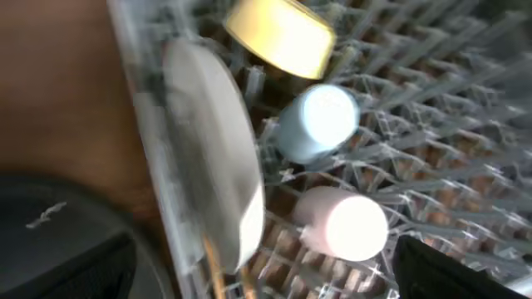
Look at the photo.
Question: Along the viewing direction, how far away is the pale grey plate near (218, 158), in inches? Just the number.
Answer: 6.2

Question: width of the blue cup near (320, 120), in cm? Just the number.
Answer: 6.2

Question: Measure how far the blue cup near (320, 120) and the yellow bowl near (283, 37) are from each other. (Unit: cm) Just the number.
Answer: 8.5

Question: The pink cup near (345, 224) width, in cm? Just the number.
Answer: 6.0

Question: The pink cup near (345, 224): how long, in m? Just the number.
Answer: 0.101

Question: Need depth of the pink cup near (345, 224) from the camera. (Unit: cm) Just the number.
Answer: 23.4

